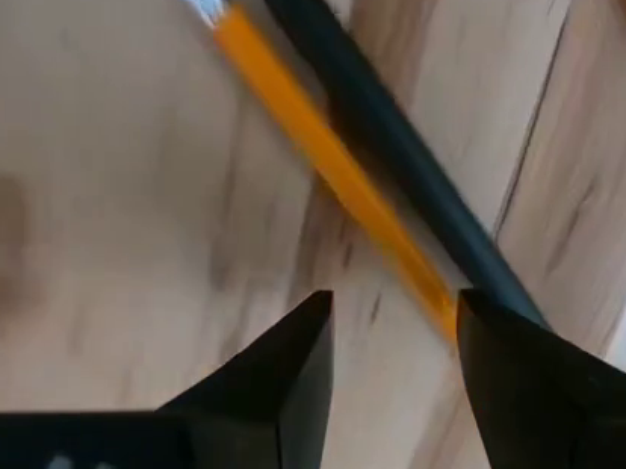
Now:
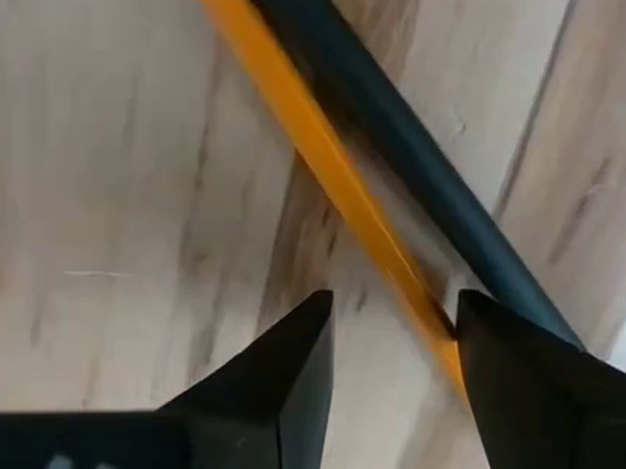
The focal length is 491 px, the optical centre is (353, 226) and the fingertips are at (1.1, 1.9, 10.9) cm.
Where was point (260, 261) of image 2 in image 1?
[284, 271]
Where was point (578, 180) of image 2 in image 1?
[571, 196]
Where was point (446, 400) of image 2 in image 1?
[456, 400]
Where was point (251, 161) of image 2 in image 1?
[275, 184]
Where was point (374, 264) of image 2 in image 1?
[388, 275]
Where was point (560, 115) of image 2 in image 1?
[553, 137]
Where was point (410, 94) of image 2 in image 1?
[421, 119]
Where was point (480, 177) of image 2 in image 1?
[480, 197]
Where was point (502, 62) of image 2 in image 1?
[501, 90]
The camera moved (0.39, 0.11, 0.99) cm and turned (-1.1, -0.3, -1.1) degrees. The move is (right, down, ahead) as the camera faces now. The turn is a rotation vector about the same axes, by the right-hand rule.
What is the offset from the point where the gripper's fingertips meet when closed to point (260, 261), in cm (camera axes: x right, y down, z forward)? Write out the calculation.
Match in image 1: (284, 271)
Lens distortion: small
Corrected for the turn = (284, 271) rotated by (1.1, 0.3, 1.1) degrees = (286, 260)
Disparity in x = 286 − 260 = 26 px
Pixels from centre = 286 − 353 = -67 px
Depth = (focal length × move right − pixels from centre × move ahead) ÷ disparity = (491 × 0.39 − (-67) × 0.99) ÷ 26 = (191.49 − (-66.33)) ÷ 26 = 257.82 ÷ 26 = 9.9 cm
Right of the camera = (x − centre x) × depth ÷ focal length = (260 − 353) × 9.9 ÷ 491 = -1.9 cm
Down from the camera = (y − centre y) × depth ÷ focal length = (261 − 226) × 9.9 ÷ 491 = 0.7 cm
From the fingertips = (right, down, depth) − fingertips = (-1.9, 0.7, 9.9) − (1.1, 1.9, 10.9) = (-3.0, -1.2, -1.0) cm
Would closing now pinch that exact spot? maybe
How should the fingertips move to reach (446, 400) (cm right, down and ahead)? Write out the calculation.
Match in image 1: (456, 400)
Lens distortion: small
Corrected for the turn = (456, 400) rotated by (1.1, 0.3, 1.1) degrees = (455, 392)
Disparity in x = 455 − 446 = 9 px, too small to triangulate
Depth ≈ 12.4 cm
Right of the camera = (x − centre x) × depth ÷ focal length = (446 − 353) × 12.4 ÷ 491 = 2.3 cm
Down from the camera = (y − centre y) × depth ÷ focal length = (400 − 226) × 12.4 ÷ 491 = 4.4 cm
From the fingertips = (right, down, depth) − fingertips = (2.3, 4.4, 12.4) − (1.1, 1.9, 10.9) = (1.2, 2.5, 1.5) cm
Would closing now pinch that exact spot? no
